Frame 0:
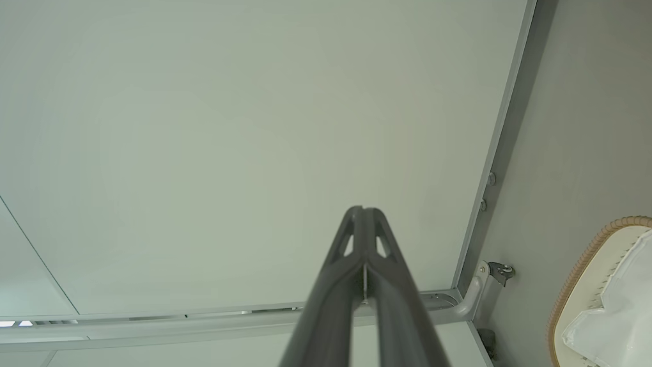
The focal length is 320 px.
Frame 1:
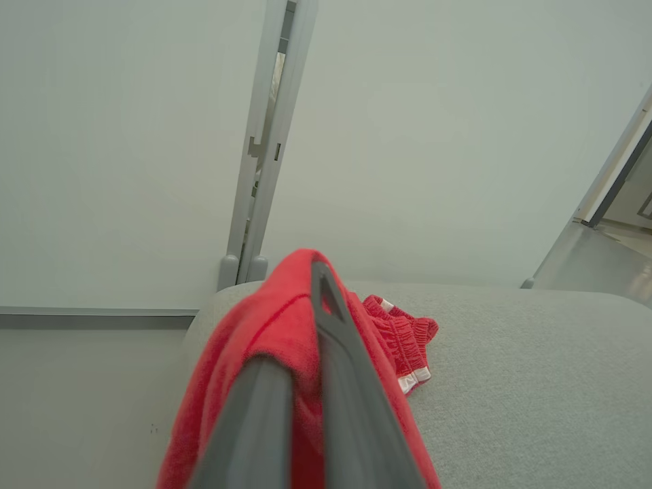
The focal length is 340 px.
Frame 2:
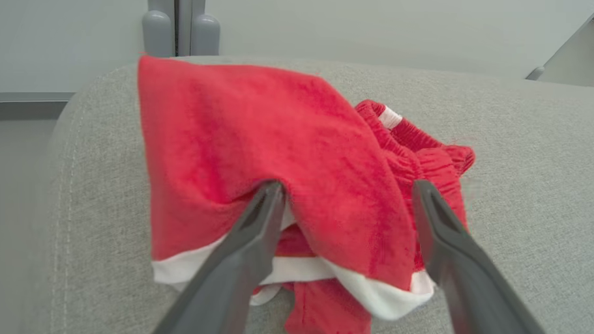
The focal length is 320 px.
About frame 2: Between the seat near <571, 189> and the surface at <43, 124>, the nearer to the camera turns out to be the seat near <571, 189>.
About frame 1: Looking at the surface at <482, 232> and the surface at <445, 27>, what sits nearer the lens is the surface at <445, 27>.
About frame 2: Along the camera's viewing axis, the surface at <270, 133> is 11.9 centimeters out.
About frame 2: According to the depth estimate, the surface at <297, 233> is 12.7 centimeters from the camera.
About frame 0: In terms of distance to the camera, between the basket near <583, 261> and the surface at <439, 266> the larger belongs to the surface at <439, 266>.
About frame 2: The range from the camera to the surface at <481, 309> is 6.1 centimeters.
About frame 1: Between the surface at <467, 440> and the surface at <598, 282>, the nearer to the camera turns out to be the surface at <467, 440>.
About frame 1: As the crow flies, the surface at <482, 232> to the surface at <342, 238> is 43.6 centimeters.
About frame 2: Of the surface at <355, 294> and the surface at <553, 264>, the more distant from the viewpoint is the surface at <553, 264>.
